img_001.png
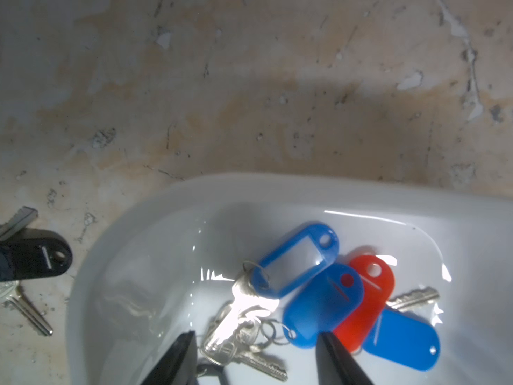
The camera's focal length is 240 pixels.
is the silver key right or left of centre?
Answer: Right
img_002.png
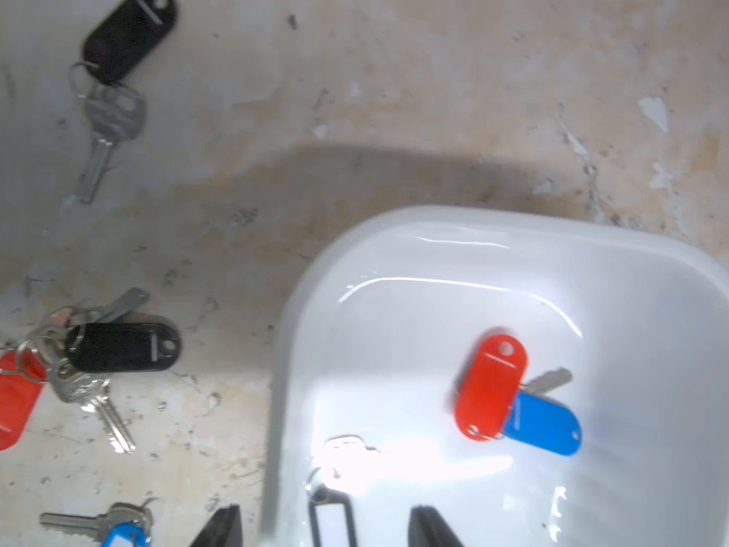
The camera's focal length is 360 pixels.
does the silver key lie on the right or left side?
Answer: Left
